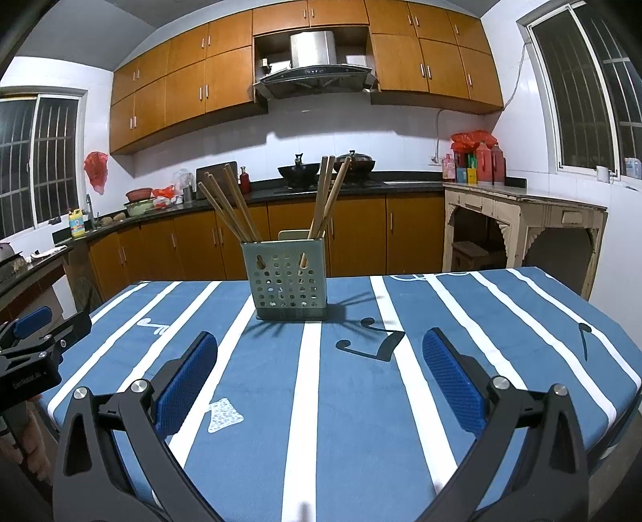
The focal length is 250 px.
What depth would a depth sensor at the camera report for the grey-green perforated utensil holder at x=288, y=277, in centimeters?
40.2 cm
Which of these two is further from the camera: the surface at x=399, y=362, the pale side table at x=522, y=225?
the pale side table at x=522, y=225
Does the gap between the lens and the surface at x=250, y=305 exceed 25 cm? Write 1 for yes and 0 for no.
1
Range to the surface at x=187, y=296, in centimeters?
53.3 cm
